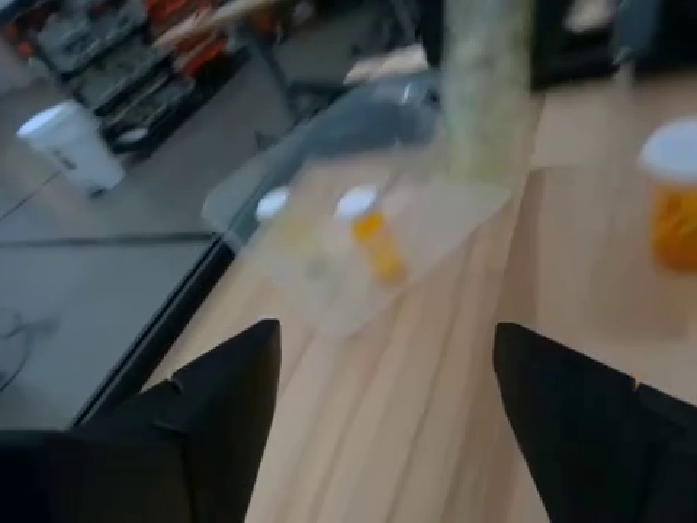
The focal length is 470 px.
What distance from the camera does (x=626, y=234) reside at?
0.27 meters

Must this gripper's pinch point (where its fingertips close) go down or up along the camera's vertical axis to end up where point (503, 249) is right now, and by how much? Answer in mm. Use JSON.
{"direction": "up", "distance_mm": 28}

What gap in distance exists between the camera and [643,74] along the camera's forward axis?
375 millimetres

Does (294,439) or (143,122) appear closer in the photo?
(294,439)

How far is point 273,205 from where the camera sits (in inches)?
13.14

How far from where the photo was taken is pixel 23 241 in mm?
3452

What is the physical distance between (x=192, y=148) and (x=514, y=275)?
3500 millimetres

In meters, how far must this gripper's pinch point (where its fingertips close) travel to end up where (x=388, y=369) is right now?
0.17

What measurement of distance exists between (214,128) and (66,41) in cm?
117.9

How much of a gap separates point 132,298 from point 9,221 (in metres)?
2.50

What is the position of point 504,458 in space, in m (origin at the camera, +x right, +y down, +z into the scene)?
(0.071, 0.089, 0.210)

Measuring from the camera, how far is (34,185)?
4091mm

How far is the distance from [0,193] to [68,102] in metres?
1.26

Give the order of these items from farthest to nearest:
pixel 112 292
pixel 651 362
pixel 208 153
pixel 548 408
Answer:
1. pixel 208 153
2. pixel 112 292
3. pixel 651 362
4. pixel 548 408

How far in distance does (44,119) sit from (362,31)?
235.2 cm

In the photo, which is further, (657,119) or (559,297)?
(657,119)

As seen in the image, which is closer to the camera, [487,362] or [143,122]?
[487,362]

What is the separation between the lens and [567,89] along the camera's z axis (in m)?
0.41

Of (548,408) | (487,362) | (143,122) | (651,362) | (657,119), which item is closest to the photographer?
(548,408)

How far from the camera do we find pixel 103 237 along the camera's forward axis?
2.94 m

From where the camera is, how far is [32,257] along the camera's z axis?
3.17m

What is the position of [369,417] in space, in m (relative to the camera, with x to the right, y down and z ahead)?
(0.012, 0.085, 0.255)

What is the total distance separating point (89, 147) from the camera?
11.266 ft

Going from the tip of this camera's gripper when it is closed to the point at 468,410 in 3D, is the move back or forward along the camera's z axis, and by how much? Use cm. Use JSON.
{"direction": "forward", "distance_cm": 12.5}

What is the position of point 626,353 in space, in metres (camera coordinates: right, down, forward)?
(0.133, 0.044, 0.221)

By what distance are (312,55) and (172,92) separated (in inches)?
50.94

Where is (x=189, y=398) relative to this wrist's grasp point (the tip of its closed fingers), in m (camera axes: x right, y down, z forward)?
(-0.035, 0.000, -0.041)
